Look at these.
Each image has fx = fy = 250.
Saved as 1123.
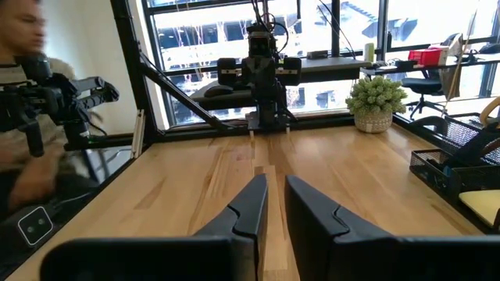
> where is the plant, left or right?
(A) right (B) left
A
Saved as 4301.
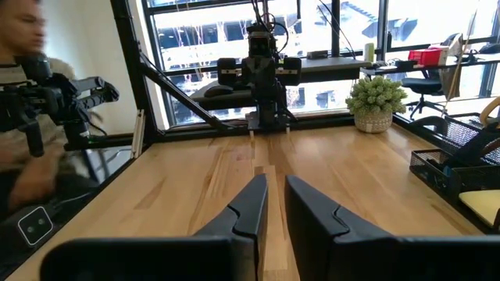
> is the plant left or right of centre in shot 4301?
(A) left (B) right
B
